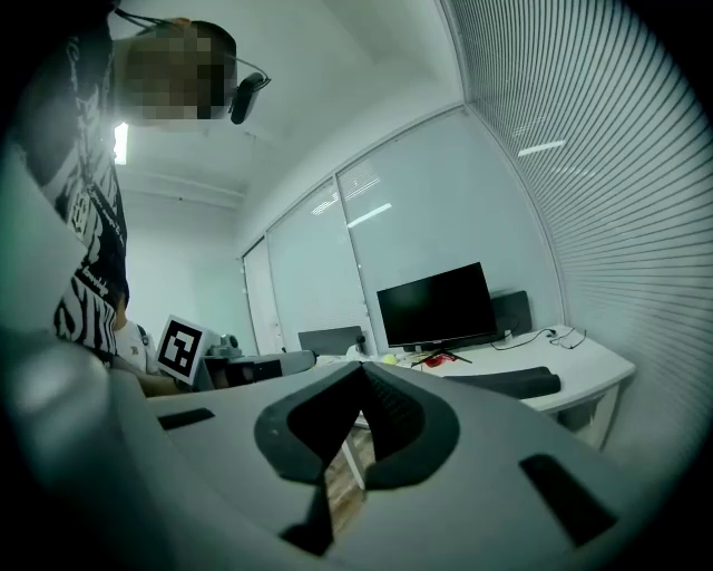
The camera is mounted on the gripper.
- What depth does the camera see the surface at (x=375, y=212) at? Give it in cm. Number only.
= 122
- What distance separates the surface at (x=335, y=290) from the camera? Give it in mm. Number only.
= 1431
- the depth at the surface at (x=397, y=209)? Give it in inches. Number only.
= 45
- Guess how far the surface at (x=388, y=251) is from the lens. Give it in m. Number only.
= 1.18
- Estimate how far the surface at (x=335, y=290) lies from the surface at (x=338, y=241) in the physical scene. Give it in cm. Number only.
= 42
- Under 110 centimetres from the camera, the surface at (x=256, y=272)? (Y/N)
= N.
